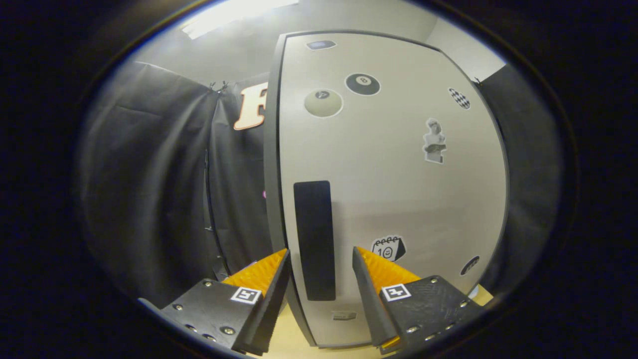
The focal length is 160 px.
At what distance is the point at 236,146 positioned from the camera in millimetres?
676

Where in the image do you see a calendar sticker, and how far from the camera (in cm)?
(388, 248), 15.4 cm

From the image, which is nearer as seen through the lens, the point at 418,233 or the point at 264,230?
the point at 418,233

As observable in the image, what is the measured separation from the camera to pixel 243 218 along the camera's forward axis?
0.654 meters

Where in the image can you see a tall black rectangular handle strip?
(314, 240)

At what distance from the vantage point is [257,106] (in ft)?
2.192

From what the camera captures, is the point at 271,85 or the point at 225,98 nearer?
the point at 271,85

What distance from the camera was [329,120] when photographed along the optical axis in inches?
6.32

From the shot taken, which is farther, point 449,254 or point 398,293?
point 449,254

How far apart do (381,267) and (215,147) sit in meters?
0.856

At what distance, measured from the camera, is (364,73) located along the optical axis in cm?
16.0

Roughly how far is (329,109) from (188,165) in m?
0.735

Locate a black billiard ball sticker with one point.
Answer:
(363,84)

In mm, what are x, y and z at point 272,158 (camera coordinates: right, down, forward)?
(-53, -33, 162)

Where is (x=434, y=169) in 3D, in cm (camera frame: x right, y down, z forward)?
(12.5, -2.1, 15.2)

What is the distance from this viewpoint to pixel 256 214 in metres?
0.657

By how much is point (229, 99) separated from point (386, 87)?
0.911 m

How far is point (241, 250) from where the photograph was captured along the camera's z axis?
25.43 inches

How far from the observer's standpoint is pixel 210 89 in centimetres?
62.1

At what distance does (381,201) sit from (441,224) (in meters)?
0.089
